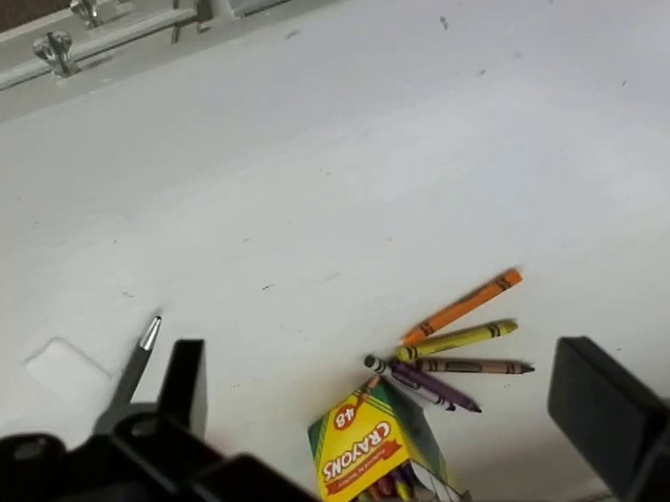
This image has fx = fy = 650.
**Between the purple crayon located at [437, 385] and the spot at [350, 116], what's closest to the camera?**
The spot at [350, 116]

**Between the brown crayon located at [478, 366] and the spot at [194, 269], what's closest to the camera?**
The spot at [194, 269]

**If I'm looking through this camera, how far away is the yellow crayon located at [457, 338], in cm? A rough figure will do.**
About 47 cm

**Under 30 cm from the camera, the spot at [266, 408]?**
No

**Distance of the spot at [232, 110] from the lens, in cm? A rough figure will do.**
About 37 cm

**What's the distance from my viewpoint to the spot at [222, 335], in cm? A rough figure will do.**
About 44 cm

